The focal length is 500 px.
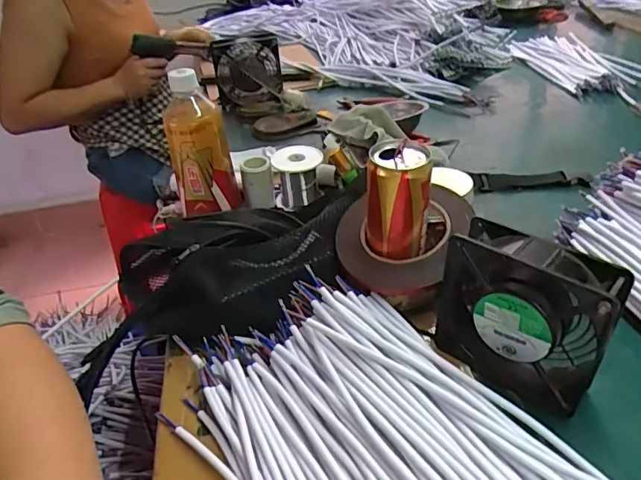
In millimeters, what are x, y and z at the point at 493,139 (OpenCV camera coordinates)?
(278, -161, 801)

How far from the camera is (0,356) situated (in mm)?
316

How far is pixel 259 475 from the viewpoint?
35.9cm

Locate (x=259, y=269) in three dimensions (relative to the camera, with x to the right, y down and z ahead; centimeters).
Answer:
(-5.8, 2.8, 47.8)

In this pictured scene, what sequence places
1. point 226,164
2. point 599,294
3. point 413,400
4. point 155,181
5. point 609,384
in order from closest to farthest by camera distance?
1. point 599,294
2. point 413,400
3. point 609,384
4. point 226,164
5. point 155,181

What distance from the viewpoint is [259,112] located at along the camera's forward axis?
2.902ft

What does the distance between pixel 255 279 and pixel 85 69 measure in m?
0.862

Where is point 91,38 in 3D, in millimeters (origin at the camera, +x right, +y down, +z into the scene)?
(-481, -423, 1048)

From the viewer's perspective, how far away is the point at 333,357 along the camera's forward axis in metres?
0.398

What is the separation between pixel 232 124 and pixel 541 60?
638 mm

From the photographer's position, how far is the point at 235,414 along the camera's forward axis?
39.2 centimetres

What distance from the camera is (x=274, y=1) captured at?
1495 millimetres

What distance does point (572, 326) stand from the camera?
38.3cm

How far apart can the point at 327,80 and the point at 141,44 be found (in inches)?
15.89

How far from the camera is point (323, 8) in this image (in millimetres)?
1288

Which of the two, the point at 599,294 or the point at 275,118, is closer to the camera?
the point at 599,294

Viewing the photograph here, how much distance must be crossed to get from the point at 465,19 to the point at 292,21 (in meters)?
0.594

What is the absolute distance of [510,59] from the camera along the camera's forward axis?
1.038 metres

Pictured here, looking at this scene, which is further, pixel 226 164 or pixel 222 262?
pixel 226 164

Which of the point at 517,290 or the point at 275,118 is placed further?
the point at 275,118

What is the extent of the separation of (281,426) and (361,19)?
1059mm

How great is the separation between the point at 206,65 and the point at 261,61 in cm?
28.8

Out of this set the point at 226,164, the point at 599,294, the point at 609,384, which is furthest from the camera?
the point at 226,164
